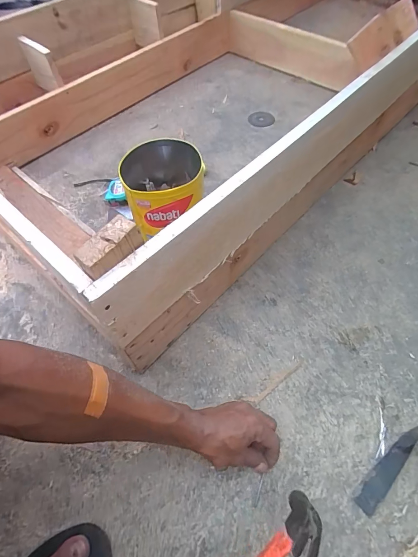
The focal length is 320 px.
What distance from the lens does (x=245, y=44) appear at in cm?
106.3

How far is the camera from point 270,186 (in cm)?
48.6

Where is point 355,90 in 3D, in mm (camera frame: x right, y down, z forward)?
(247, -317, 544)

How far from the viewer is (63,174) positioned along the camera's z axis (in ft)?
2.580

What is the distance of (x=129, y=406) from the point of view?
338 mm

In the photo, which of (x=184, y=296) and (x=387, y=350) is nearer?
(x=184, y=296)

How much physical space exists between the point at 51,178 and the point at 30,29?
36.7cm

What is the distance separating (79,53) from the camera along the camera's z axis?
863 mm

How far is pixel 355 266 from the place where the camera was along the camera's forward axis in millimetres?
631

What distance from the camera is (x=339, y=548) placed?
41.4 centimetres

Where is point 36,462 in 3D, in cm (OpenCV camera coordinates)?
(-24.9, 26.6, 47.0)

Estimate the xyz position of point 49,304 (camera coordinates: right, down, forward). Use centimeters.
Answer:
(-29.9, 4.9, 60.4)

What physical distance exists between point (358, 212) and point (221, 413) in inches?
20.29

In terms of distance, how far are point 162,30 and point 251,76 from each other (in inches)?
13.19

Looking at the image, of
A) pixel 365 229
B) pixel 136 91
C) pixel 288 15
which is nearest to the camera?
pixel 365 229

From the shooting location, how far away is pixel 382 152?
0.823 meters

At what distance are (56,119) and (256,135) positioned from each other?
517 millimetres

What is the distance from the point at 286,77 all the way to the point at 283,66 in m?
0.048

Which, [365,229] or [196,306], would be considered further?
[365,229]

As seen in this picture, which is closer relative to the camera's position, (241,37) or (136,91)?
(136,91)

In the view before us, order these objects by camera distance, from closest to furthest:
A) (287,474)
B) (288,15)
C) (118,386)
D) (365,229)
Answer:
1. (118,386)
2. (287,474)
3. (365,229)
4. (288,15)

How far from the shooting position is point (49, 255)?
0.365 metres

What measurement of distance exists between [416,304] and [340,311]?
0.137 meters
